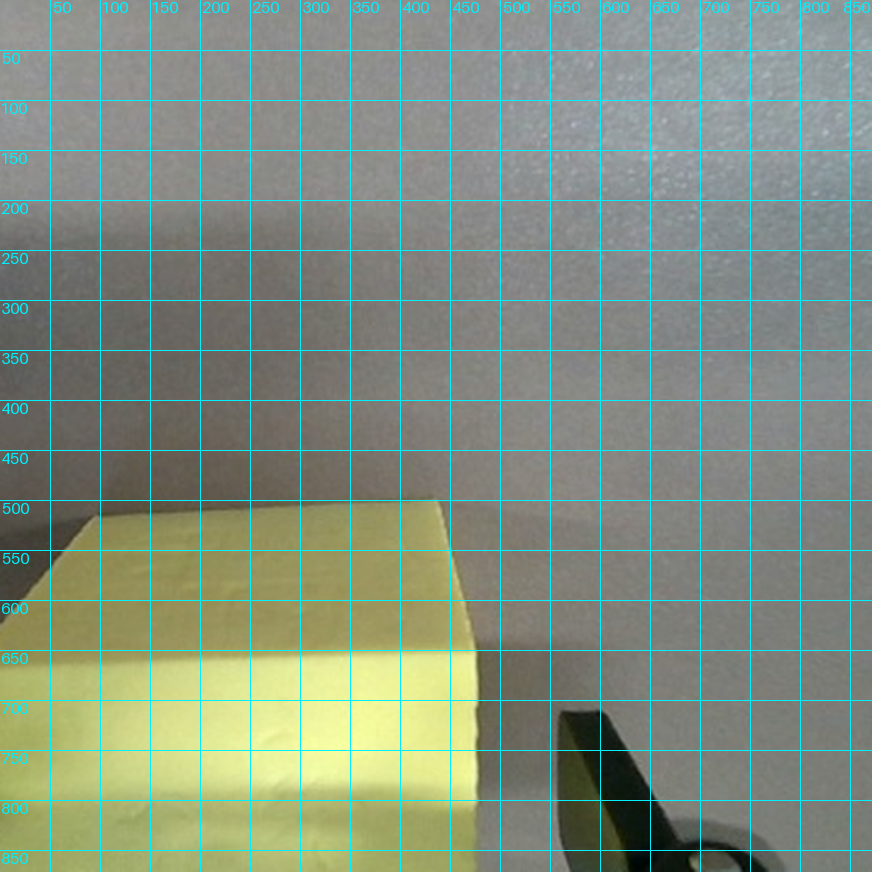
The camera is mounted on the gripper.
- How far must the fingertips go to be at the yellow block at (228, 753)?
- 5.6 cm.
